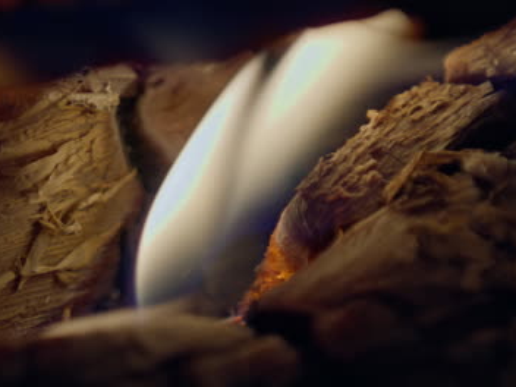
From the viewpoint of this shot, is the burning log seen at (x=380, y=163) under 70 millimetres away? Write 1 for yes and 0 for no.
Answer: 0
How much distance separates the camera from pixel (x=66, y=195)? Reply in plain English.
Answer: 108 millimetres, roughly.
In this picture, how far from the camera is pixel (x=355, y=2)? Reply in plain English.
Answer: It's about 94 millimetres away.
How far is pixel (x=248, y=173) from where the picture was taken? Reply in plain English.
Answer: It's 111 millimetres away.
how far between the burning log seen at (x=380, y=163) and pixel (x=248, y=173)
Reply in plain English.
Answer: Straight line: 34 millimetres.
